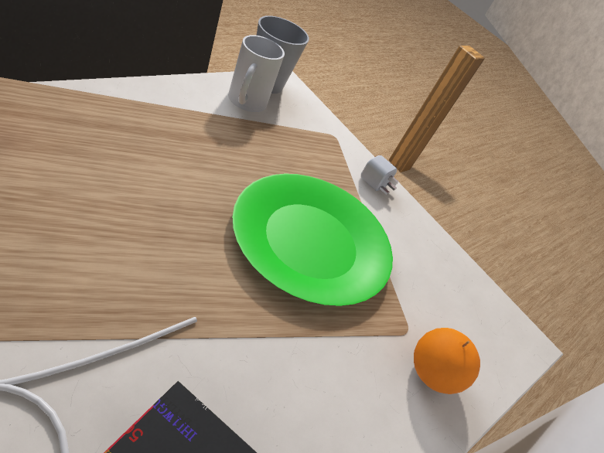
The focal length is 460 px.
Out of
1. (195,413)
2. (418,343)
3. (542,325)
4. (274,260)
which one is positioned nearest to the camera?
(195,413)

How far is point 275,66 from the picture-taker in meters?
0.723

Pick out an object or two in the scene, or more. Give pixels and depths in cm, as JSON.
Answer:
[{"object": "plate", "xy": [312, 240], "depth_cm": 61.3}, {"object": "mug", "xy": [255, 73], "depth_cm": 72.1}, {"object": "plug", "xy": [380, 174], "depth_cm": 71.9}]

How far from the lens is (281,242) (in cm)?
59.1

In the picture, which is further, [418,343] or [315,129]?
[315,129]

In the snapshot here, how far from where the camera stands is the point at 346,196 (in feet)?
2.228

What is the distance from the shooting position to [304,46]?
778 millimetres

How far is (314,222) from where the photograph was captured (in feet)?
2.092

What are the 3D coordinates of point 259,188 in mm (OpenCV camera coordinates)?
(-57, -52, 627)

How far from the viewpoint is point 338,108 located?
8.539 feet

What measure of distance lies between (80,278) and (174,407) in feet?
0.648

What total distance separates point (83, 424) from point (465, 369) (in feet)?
1.201

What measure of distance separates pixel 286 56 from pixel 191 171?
0.282 m

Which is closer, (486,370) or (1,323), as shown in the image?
(1,323)

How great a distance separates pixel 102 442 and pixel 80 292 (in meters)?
0.147

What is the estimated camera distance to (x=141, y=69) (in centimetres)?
105.7

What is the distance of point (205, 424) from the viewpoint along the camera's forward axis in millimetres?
343

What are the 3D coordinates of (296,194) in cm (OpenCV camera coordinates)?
(-0.8, -4.5, 65.5)
